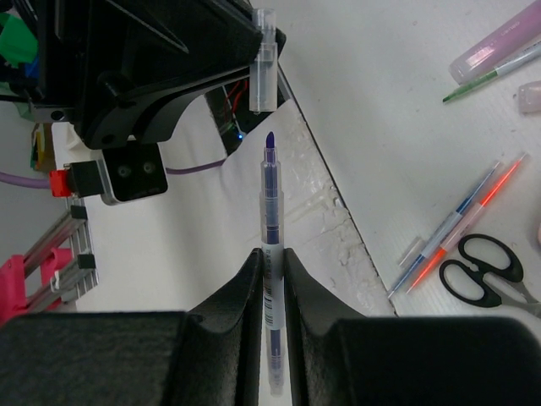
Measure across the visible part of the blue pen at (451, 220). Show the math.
True size ~ 15.3 cm
Edge pixels: (390, 297), (499, 161)
Apparent size = sqrt((499 - 390)**2 + (297 - 161)**2) = 174 px
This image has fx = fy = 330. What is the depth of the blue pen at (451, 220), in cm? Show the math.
Distance from the camera = focal length * true size / apparent size = 330 * 15.3 / 174 = 29.0 cm
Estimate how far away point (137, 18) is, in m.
0.133
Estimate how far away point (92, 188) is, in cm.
21.5
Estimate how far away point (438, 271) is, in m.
0.296
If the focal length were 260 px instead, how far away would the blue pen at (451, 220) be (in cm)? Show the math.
Distance from the camera = focal length * true size / apparent size = 260 * 15.3 / 174 = 22.9 cm
